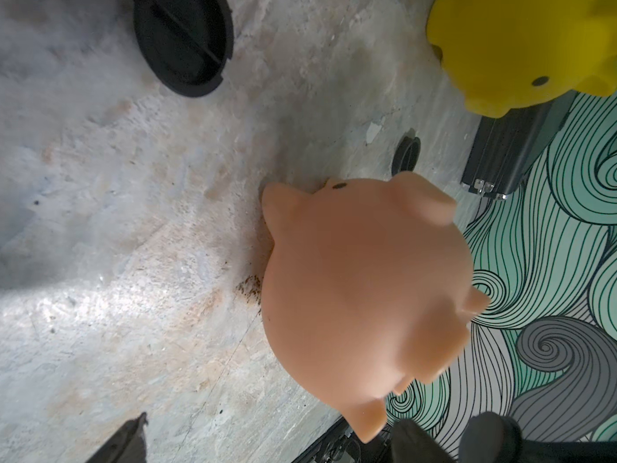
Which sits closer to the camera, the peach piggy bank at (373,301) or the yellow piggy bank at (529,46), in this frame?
The peach piggy bank.
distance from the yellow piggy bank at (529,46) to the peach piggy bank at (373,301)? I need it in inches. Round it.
Approximately 7 inches.
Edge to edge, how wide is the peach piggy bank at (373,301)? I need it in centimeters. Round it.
Approximately 12 centimeters.
